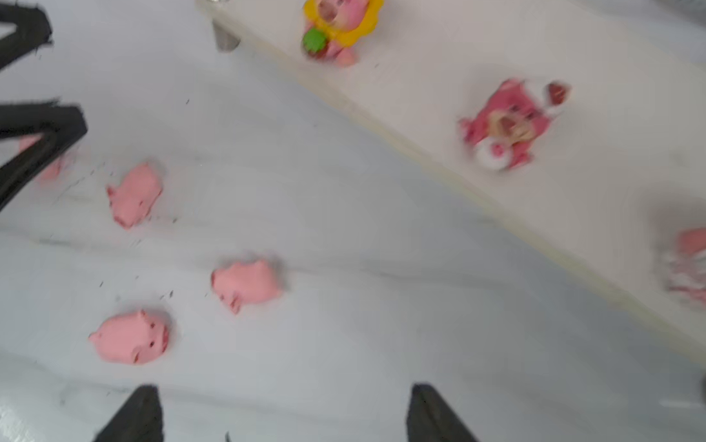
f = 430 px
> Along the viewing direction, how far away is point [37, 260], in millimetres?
306 millimetres
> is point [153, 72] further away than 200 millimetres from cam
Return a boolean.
true
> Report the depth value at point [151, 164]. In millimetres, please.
343 millimetres
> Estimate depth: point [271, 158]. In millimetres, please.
363 millimetres
